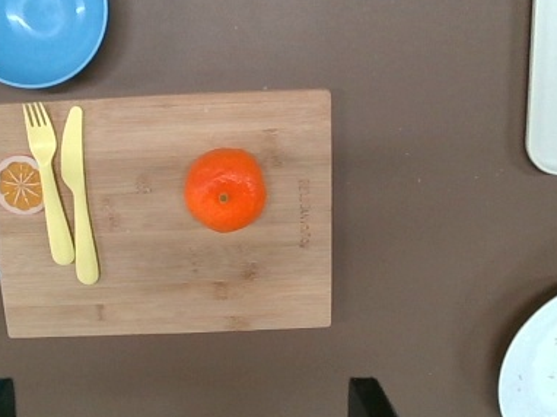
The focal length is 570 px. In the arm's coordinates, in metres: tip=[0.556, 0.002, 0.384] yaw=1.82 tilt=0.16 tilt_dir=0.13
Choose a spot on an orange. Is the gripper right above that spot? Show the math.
Orange: pixel (225, 188)
Where the gripper would land: (215, 145)
Gap right in the picture ≈ 0.009 m
Gap up in the picture ≈ -0.027 m
Picture right, in the arm's axes = (cos(yaw), sin(yaw)) = (cos(1.82), sin(1.82)) = (-0.247, 0.969)
Picture up, in the arm's axes = (-sin(yaw), cos(yaw)) = (-0.969, -0.247)
Move = gap right · picture right + gap up · picture up = 0.009 · (-0.247, 0.969) + (-0.027) · (-0.969, -0.247) = (0.024, 0.015) m
New position = tip + move = (0.556, 0.002) + (0.024, 0.015) = (0.580, 0.017) m
Distance to move = √(0.024² + 0.015²) = 0.028 m
Lined up (within 0.02 m)? 0.028 ≥ 0.02, so no
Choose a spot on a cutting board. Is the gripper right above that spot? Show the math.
Cutting board: pixel (177, 276)
Where the gripper would land: (215, 145)
Gap right in the picture ≈ -0.041 m
Gap up in the picture ≈ -0.132 m
Picture right, in the arm's axes = (cos(yaw), sin(yaw)) = (cos(1.82), sin(1.82)) = (-0.247, 0.969)
Picture up, in the arm's axes = (-sin(yaw), cos(yaw)) = (-0.969, -0.247)
Move = gap right · picture right + gap up · picture up = -0.041 · (-0.247, 0.969) + (-0.132) · (-0.969, -0.247) = (0.138, -0.007) m
New position = tip + move = (0.556, 0.002) + (0.138, -0.007) = (0.694, -0.005) m
Distance to move = √(0.138² + (-0.007)²) = 0.138 m
Lined up (within 0.02 m)? 0.138 ≥ 0.02, so no
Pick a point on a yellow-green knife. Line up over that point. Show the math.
Yellow-green knife: pixel (73, 149)
Where the gripper would land: (215, 145)
Gap right in the picture ≈ -0.134 m
Gap up in the picture ≈ -0.002 m
Picture right, in the arm's axes = (cos(yaw), sin(yaw)) = (cos(1.82), sin(1.82)) = (-0.247, 0.969)
Picture up, in the arm's axes = (-sin(yaw), cos(yaw)) = (-0.969, -0.247)
Move = gap right · picture right + gap up · picture up = -0.134 · (-0.247, 0.969) + (-0.002) · (-0.969, -0.247) = (0.035, -0.129) m
New position = tip + move = (0.556, 0.002) + (0.035, -0.129) = (0.591, -0.127) m
Distance to move = √(0.035² + (-0.129)²) = 0.134 m
Already lined up (within 0.02 m)? 0.134 ≥ 0.02, so no
